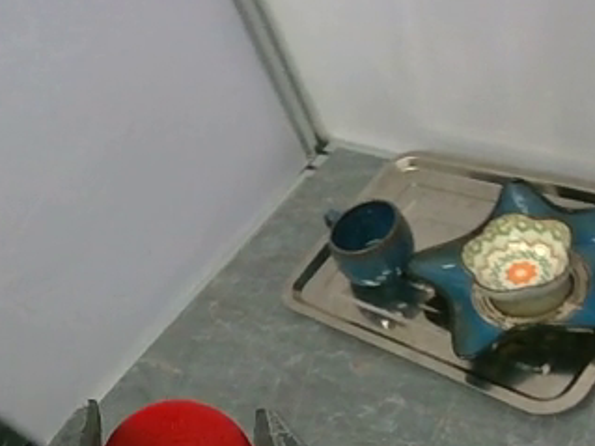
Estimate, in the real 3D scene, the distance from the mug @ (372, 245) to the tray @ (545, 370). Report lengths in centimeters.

22.9

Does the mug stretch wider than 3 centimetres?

Yes.

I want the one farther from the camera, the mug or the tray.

mug

